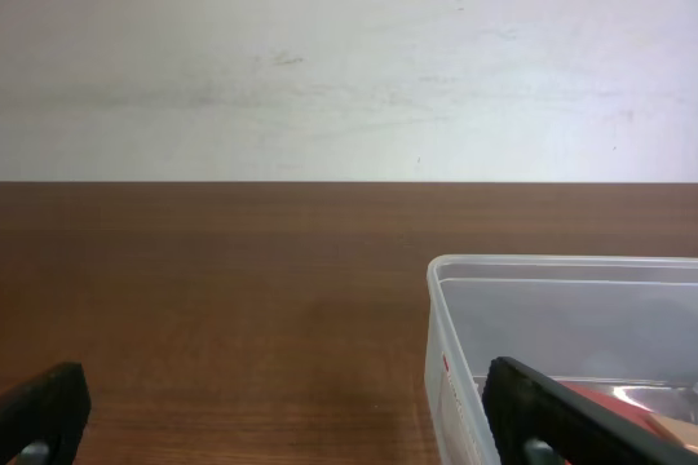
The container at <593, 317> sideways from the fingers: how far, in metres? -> Right: 0.198 metres.
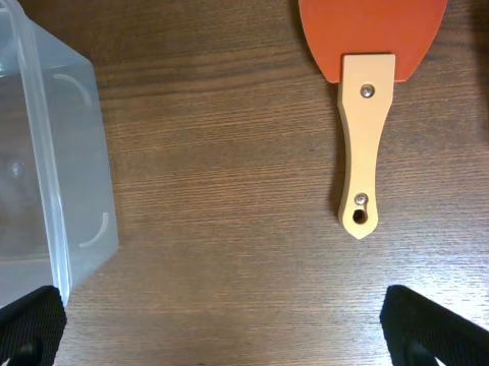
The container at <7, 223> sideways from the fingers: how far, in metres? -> Left: 0.191 metres.
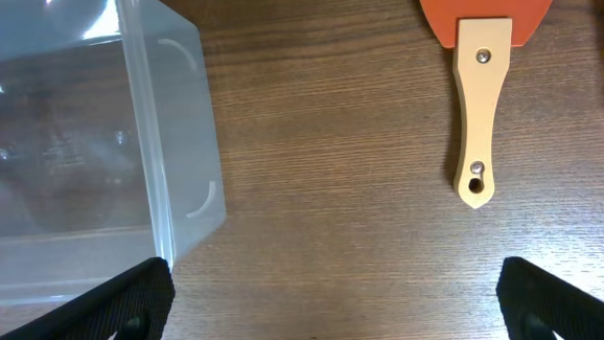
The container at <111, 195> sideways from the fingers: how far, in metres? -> Left: 0.194 metres.
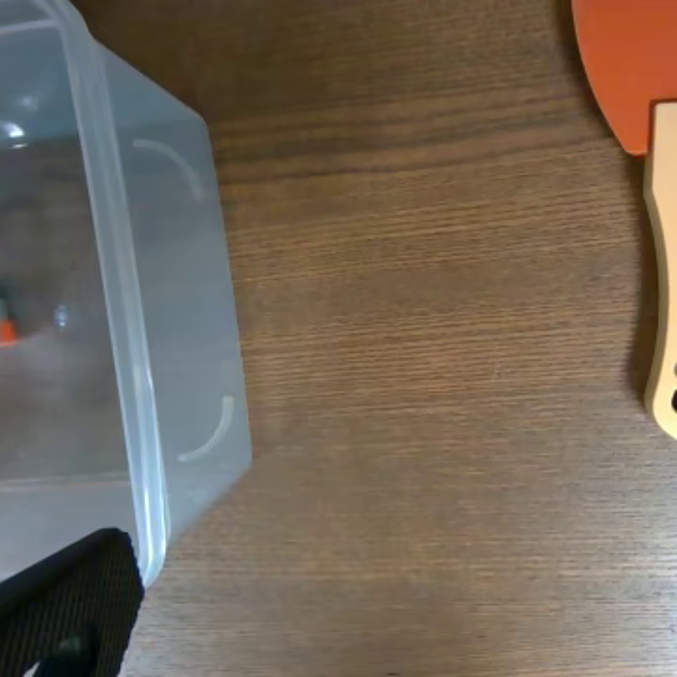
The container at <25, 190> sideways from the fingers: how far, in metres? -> Left: 0.189 metres.
